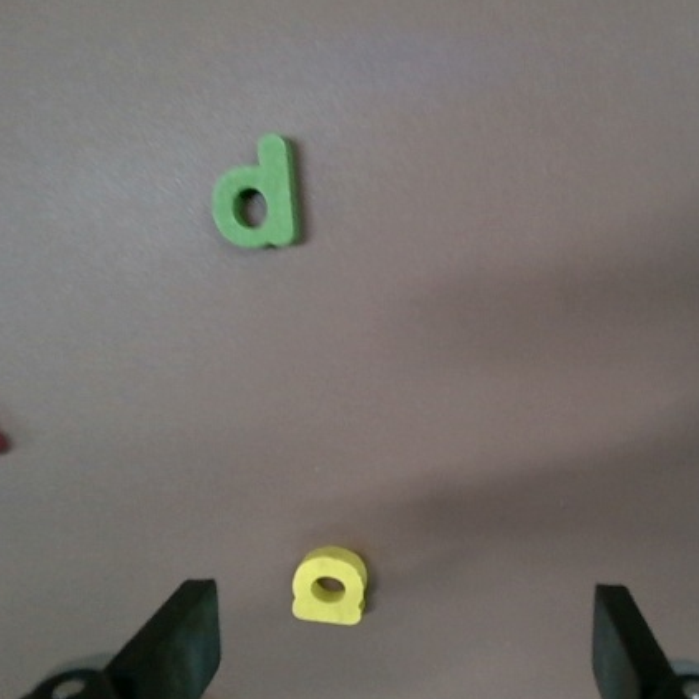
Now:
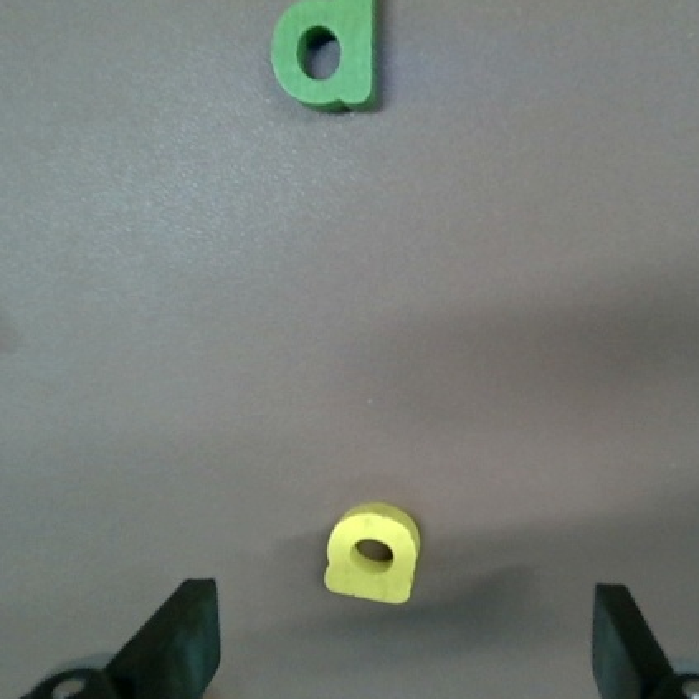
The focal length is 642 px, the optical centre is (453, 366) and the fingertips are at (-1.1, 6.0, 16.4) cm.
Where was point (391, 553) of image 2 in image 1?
[343, 586]
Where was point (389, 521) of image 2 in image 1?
[339, 562]
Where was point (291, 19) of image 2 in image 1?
[226, 184]
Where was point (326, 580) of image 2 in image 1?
[294, 610]
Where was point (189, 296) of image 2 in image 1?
[165, 395]
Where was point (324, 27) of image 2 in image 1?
[253, 188]
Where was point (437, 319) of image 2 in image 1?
[364, 402]
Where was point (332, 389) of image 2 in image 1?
[286, 461]
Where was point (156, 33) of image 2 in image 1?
[119, 200]
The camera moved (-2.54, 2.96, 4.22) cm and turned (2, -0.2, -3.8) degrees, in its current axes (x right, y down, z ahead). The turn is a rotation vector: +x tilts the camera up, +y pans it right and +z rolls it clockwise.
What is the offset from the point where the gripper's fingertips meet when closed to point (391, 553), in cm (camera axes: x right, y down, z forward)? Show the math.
Same point in image 1: (343, 586)
Lens distortion: small
Corrected for the turn = (343, 586) rotated by (-2, 0.2, 3.8) degrees = (329, 603)
Parallax in x = 329 − 391 = -62 px
Pixels from centre = 329 − 453 = -124 px
Depth = (focal length × move right − pixels from centre × move ahead) / parallax = (642 × (-2.54) − (-124) × 4.22) / (-62) = (-1630.68 − (-523.28)) / (-62) = -1107.4 / (-62) = 17.9 cm
Right of the camera = (x − centre x) × depth / focal length = (391 − 453) × 17.9 / 642 = -1.7 cm
Down from the camera = (y − centre y) × depth / focal length = (553 − 366) × 17.9 / 642 = 5.2 cm
Offset = (right, down, depth) − fingertips = (-1.7, 5.2, 17.9) − (-1.1, 6.0, 16.4) = (-0.6, -0.8, 1.5) cm
Between the fingers? no
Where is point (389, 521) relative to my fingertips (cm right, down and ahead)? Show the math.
Same point in image 1: (339, 562)
Lens distortion: small
Corrected for the turn = (339, 562) rotated by (-2, 0.2, 3.8) degrees = (326, 579)
Parallax in x = 326 − 389 = -63 px
Pixels from centre = 326 − 453 = -127 px
Depth = (focal length × move right − pixels from centre × move ahead) / parallax = (642 × (-2.54) − (-127) × 4.22) / (-63) = (-1630.68 − (-535.94)) / (-63) = -1094.74 / (-63) = 17.4 cm
Right of the camera = (x − centre x) × depth / focal length = (389 − 453) × 17.4 / 642 = -1.7 cm
Down from the camera = (y − centre y) × depth / focal length = (521 − 366) × 17.4 / 642 = 4.2 cm
Offset = (right, down, depth) − fingertips = (-1.7, 4.2, 17.4) − (-1.1, 6.0, 16.4) = (-0.6, -1.8, 1.0) cm
Between the fingers? maybe
